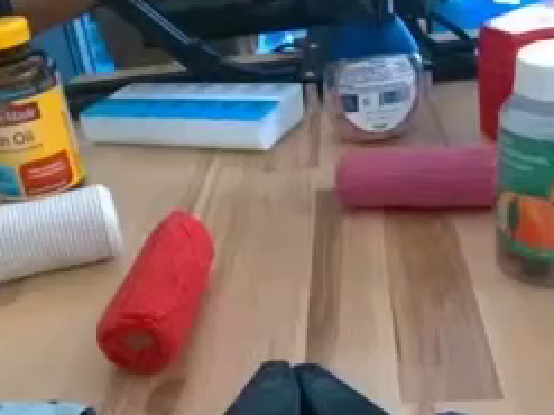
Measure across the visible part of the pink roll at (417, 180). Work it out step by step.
Real span ≈ 3.7 cm
Endpoints: (417, 149), (417, 207)
Span in the image = 207 - 149 = 58 px
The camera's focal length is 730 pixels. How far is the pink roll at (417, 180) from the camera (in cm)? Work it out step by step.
Distance = focal length · real span / span in the image = 730 · 3.7 / 58 = 46.6 cm
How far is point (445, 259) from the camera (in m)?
0.415
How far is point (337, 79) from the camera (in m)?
0.571
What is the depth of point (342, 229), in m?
0.463
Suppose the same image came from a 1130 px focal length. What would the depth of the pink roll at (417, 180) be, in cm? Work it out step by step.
Distance = focal length · real span / span in the image = 1130 · 3.7 / 58 = 72.1 cm
